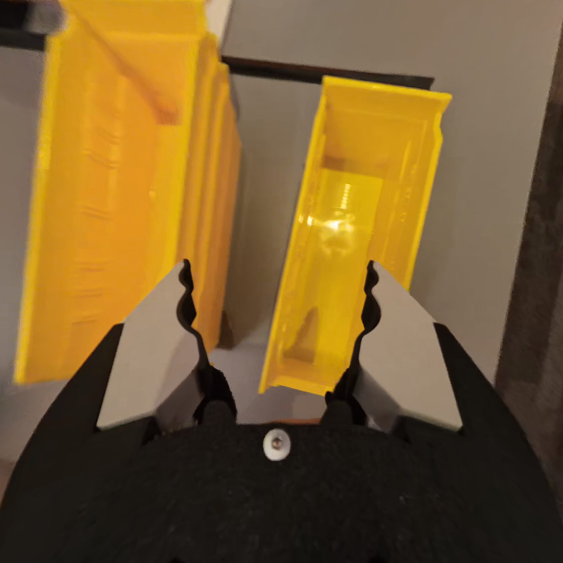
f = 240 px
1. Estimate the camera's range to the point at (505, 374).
approximately 0.862 m
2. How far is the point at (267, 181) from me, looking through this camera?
approximately 0.309 m
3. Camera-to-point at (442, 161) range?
approximately 0.292 m
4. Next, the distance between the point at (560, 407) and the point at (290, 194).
approximately 1.257 m
